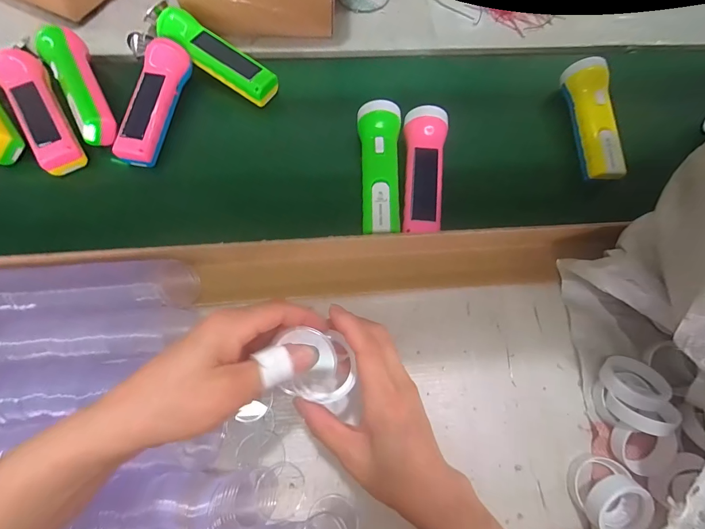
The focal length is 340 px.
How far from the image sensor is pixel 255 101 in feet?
1.440

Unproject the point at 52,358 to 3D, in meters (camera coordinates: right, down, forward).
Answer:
(-0.269, 0.084, 0.305)

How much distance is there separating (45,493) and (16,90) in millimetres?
459

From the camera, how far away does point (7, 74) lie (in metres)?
0.399

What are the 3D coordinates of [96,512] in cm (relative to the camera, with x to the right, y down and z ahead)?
(-20.0, 19.4, 26.6)

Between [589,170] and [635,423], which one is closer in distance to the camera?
[635,423]

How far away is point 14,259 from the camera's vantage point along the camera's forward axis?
316mm

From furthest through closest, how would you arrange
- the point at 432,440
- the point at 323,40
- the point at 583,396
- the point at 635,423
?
the point at 323,40
the point at 583,396
the point at 635,423
the point at 432,440

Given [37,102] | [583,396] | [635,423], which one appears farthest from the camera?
[37,102]

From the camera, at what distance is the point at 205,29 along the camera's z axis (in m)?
0.437

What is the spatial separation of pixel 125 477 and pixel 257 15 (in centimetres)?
53.7

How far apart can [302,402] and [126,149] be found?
0.356 m

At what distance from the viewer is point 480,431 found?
0.333 m

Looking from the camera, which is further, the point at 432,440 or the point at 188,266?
the point at 188,266

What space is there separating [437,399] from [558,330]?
0.495ft

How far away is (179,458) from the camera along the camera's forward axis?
11.76 inches

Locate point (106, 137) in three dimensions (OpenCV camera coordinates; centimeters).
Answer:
(-29.6, -15.2, 40.9)

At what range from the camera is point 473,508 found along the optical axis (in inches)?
9.18

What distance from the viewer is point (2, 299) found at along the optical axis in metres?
0.309

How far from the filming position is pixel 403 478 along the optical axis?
215 millimetres

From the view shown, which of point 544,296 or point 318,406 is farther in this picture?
point 544,296

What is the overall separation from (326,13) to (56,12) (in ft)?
1.224

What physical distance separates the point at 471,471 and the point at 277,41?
579mm
